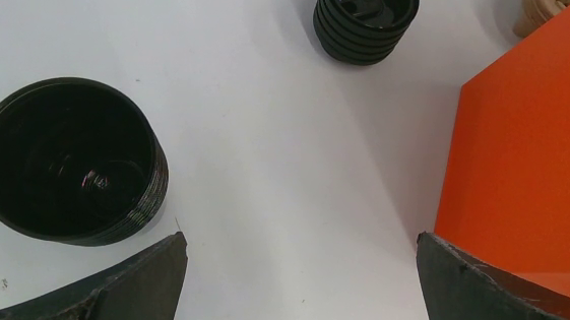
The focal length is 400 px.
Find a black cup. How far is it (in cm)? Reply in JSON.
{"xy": [71, 171], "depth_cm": 29.6}
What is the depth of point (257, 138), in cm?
37.4
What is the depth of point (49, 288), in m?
0.32
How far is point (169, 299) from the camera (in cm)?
13.1
